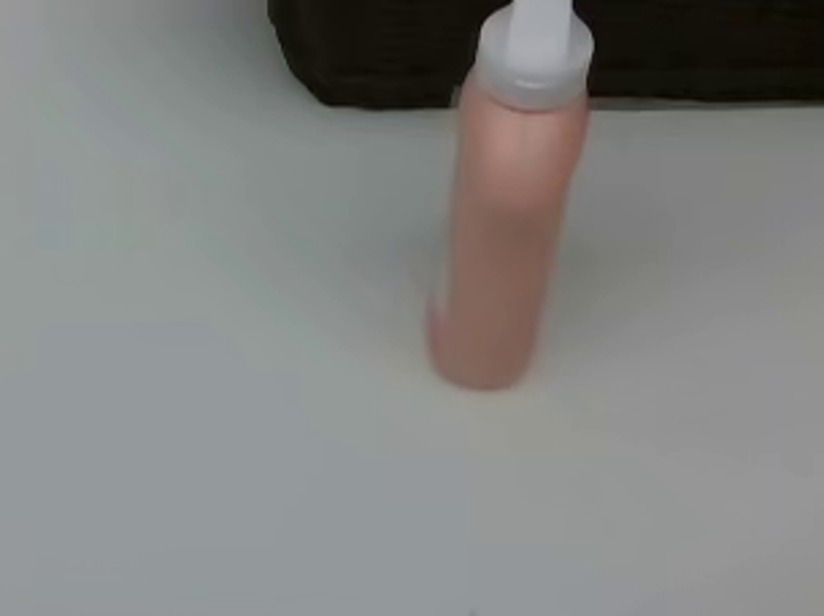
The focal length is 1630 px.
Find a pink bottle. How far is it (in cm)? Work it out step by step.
Position in the image: (522, 98)
Endpoints: (455, 173), (565, 191)
Size in pixels = √((565 - 455)² + (191 - 173)²) = 111 px
True size ≈ 2.8 cm
Depth = focal length × true size / size in pixels = 1630 × 2.8 / 111 = 41.1 cm
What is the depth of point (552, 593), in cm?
42.3
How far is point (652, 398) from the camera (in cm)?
46.5
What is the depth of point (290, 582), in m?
0.424
